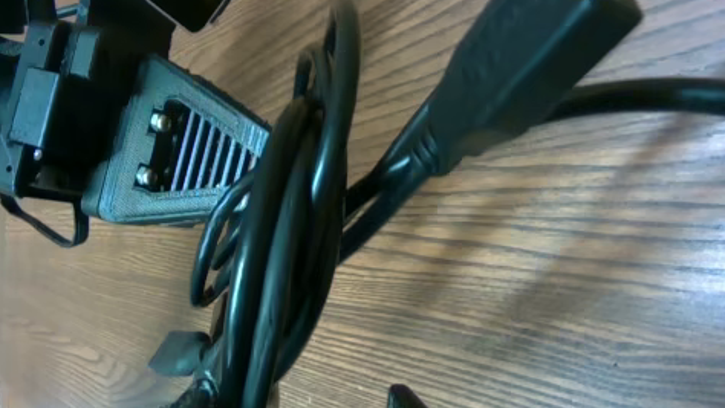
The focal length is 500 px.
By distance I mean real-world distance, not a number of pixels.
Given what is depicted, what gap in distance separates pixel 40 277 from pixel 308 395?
562 mm

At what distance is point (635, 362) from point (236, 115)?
17.3 cm

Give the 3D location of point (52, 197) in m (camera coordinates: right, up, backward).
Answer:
(-0.119, 0.003, -0.179)

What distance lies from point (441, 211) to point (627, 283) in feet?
0.277

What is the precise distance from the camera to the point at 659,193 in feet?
0.621

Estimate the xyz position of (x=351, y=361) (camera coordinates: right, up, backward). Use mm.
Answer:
(-7, -89, -276)

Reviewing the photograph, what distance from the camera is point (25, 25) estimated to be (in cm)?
21.5

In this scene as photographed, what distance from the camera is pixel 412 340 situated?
251 mm

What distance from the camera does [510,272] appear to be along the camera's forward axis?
222mm

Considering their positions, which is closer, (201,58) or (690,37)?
(690,37)

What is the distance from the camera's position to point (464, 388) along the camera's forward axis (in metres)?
0.232

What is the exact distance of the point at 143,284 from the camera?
1.465ft

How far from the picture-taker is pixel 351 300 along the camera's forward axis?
27.9cm

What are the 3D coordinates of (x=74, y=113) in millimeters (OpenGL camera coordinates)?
(-105, 33, -171)

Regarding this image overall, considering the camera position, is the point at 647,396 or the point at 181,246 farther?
the point at 181,246

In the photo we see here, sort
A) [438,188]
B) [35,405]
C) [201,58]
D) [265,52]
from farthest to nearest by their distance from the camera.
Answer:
[35,405], [201,58], [265,52], [438,188]

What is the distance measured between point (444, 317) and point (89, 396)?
1.546ft

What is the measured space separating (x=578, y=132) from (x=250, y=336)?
6.69 inches

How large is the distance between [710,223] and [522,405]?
0.326ft

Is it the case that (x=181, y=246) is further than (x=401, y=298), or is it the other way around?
(x=181, y=246)

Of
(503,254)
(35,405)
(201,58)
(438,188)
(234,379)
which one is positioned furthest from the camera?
(35,405)

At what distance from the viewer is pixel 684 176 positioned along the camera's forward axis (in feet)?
0.608

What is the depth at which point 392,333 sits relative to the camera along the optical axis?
260 millimetres
